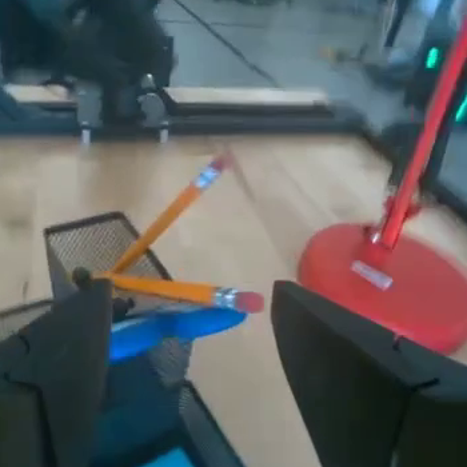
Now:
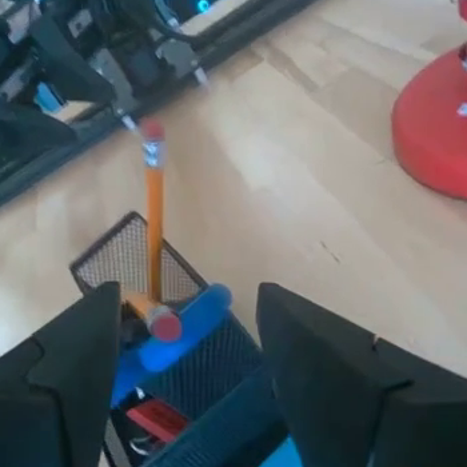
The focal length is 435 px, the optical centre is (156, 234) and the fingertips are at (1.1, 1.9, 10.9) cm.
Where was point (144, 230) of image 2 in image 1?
[124, 232]
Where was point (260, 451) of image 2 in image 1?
[141, 458]
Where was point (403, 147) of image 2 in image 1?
[306, 270]
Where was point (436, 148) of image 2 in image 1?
[332, 281]
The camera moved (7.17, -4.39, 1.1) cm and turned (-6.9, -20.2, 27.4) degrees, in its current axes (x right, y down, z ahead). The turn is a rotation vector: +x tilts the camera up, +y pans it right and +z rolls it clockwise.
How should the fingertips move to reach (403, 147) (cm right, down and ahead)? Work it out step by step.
In image 1: (306, 270)
Lens distortion: small
Without the rotation = (306, 270) rotated by (6.9, 20.2, -27.4) degrees = (493, 89)
Disparity in x = 493 − 403 = 90 px
Pixels from centre = 493 − 156 = 337 px
Depth = (focal length × move right − pixels from centre × move ahead) / disparity = (435 × 7.17 − 337 × 1.1) / 90 = (3118.95 − 370.7) / 90 = 2748.25 / 90 = 30.5 cm
Right of the camera ≈ 17.5 cm
Down from the camera ≈ -6.2 cm
Offset = (right, down, depth) − fingertips = (17.5, -6.2, 30.5) − (1.1, 1.9, 10.9) = (16.4, -8.1, 19.6) cm
Between the fingers? no
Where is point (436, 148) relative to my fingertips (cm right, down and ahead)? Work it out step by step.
In image 1: (332, 281)
Lens distortion: small
Without the rotation = (332, 281) rotated by (6.9, 20.2, -27.4) degrees = (535, 84)
Disparity in x = 535 − 436 = 99 px
Pixels from centre = 535 − 156 = 379 px
Depth = (focal length × move right − pixels from centre × move ahead) / disparity = (435 × 7.17 − 379 × 1.1) / 99 = (3118.95 − 416.9) / 99 = 2702.05 / 99 = 27.3 cm
Right of the camera ≈ 17.8 cm
Down from the camera ≈ -5.4 cm
Offset = (right, down, depth) − fingertips = (17.8, -5.4, 27.3) − (1.1, 1.9, 10.9) = (16.7, -7.3, 16.4) cm
Between the fingers? no
